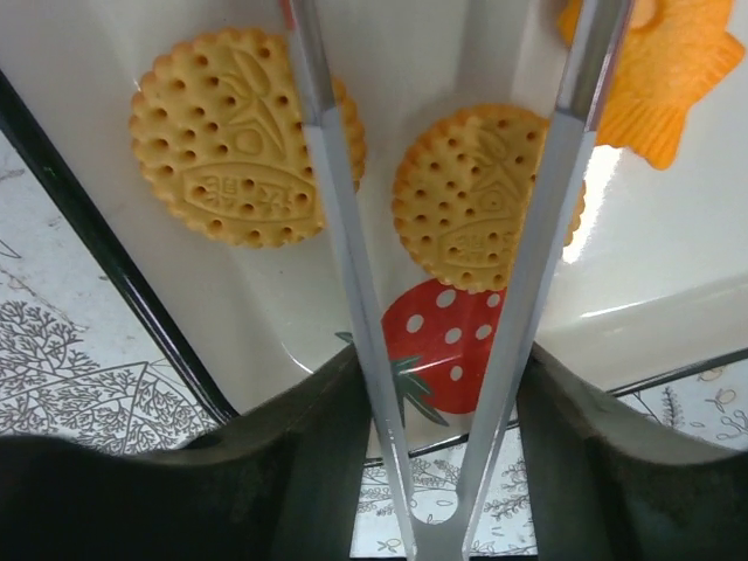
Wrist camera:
(1) Based on this photo, what's the distance between the round cookie near x=220, y=149 and the white tray near x=694, y=277? Round it.
Solution: ~14 cm
(2) nearer the camera? the white tray or the round cookie near x=220, y=149
Solution: The round cookie
(3) Width of the round cookie near x=220, y=149 please. Round it.
Solution: ~4 cm
